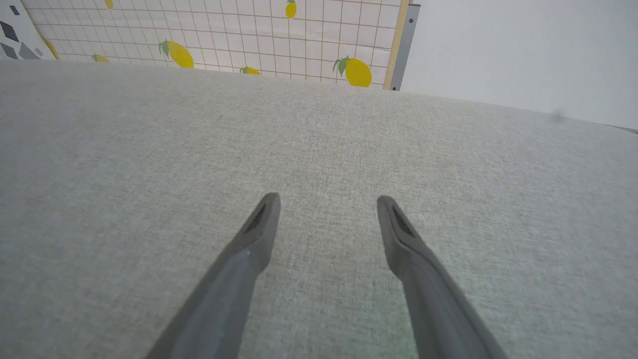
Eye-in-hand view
The distance from the camera to point x=319, y=90 is 9.7 in.
Comparing point x=504, y=133 with point x=247, y=37, the object at greater depth is point x=247, y=37.
As for point x=571, y=24 and point x=358, y=145, the farther away is point x=571, y=24.
Point x=188, y=30 lies at roughly 29.4 in from the camera.
